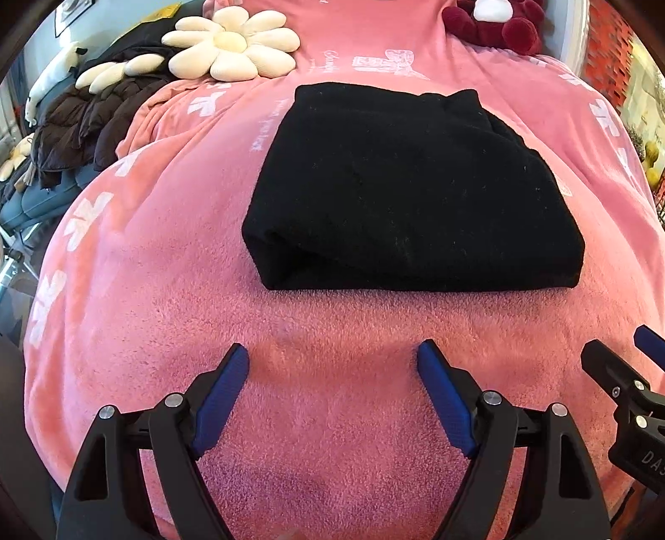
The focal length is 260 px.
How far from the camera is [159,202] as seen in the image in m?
0.216

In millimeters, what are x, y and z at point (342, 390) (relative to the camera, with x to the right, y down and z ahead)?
(4, 53, 107)

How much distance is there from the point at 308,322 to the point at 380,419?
57 mm

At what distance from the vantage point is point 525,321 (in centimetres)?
11.6

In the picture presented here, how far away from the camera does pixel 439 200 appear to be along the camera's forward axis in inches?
4.62

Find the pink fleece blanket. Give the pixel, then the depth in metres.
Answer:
(164, 291), 0.145 metres

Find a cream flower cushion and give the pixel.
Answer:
(230, 43)

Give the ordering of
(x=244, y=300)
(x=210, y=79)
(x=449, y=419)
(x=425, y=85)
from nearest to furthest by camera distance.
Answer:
(x=449, y=419), (x=244, y=300), (x=425, y=85), (x=210, y=79)

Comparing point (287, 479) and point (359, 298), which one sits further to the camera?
point (359, 298)

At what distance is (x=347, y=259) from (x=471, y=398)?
74 millimetres

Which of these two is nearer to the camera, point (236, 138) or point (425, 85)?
point (236, 138)

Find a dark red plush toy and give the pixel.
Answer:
[495, 21]

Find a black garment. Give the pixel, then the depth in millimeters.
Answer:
[407, 193], 118 millimeters

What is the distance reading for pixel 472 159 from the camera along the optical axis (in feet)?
0.420

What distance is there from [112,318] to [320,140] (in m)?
0.191

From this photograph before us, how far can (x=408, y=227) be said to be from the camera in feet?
0.366

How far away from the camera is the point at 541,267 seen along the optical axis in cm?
10.6

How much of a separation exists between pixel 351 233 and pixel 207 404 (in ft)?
0.279

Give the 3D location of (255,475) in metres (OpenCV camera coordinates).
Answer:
(-0.035, 0.090, 0.085)

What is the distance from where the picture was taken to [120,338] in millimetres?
129

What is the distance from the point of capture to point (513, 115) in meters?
0.416

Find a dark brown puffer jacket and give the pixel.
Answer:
[80,119]
